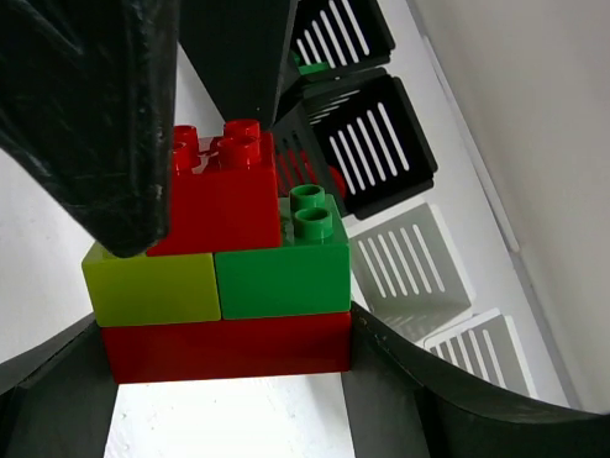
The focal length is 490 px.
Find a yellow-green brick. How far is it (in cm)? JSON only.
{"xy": [135, 290], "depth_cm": 11.8}
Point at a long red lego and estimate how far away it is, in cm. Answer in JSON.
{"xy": [308, 345], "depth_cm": 12.5}
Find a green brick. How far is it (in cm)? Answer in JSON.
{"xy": [301, 277], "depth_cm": 11.5}
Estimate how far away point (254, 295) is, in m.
0.118
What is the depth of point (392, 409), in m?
0.093
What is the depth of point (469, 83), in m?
0.498
